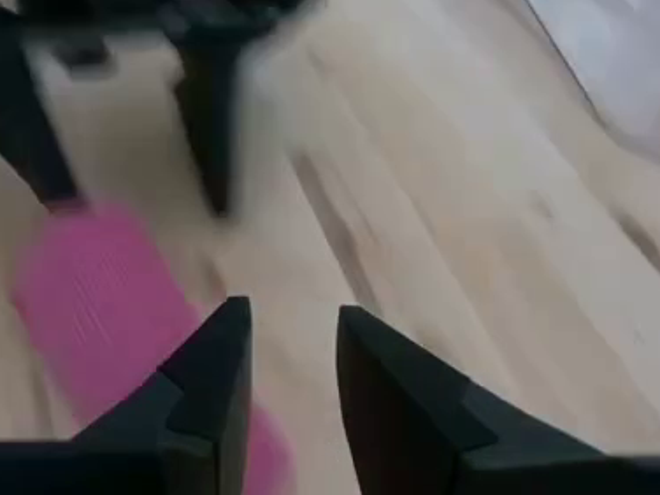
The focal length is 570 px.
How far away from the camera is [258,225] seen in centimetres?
23.5

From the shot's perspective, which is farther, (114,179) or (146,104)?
(146,104)

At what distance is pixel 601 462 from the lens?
0.044 metres

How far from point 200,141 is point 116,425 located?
0.180 m

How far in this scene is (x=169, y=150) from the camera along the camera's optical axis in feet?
0.811

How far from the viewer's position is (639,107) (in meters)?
0.325

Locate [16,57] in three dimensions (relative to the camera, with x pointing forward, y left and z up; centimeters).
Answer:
(16.7, 10.0, 6.1)

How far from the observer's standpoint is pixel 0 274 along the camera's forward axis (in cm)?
19.8

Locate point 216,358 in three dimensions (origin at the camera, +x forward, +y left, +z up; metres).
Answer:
(0.078, 0.016, -0.015)

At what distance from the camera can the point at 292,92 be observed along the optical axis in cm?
28.3

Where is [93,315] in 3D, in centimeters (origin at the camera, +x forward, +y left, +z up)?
(16.4, 7.1, -2.0)

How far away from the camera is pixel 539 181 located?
280 millimetres

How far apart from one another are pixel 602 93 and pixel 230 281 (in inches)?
9.19

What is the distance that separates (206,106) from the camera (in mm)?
216

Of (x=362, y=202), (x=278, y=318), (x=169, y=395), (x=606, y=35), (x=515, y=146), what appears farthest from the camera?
(x=606, y=35)

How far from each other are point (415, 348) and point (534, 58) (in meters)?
0.291

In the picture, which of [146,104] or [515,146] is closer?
[146,104]

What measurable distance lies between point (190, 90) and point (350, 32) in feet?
0.419

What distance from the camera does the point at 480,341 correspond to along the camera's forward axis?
226 mm

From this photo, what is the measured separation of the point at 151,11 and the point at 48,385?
5.50 inches

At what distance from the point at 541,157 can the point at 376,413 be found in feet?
0.770

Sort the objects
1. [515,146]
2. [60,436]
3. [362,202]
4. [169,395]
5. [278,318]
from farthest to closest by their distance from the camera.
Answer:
[515,146], [362,202], [278,318], [60,436], [169,395]
